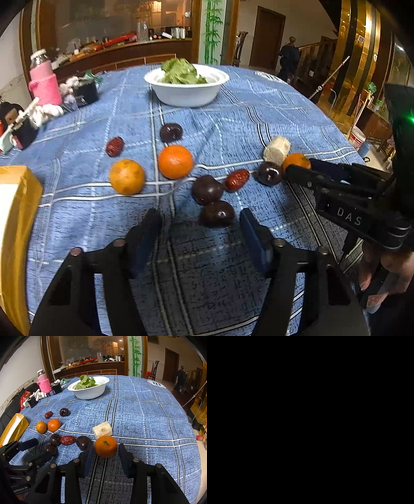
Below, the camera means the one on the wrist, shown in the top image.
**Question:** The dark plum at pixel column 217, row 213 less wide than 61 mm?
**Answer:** Yes

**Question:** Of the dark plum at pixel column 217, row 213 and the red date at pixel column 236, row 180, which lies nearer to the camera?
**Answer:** The dark plum is closer.

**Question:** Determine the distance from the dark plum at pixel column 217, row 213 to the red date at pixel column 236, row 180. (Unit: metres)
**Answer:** Somewhere around 0.04 m.

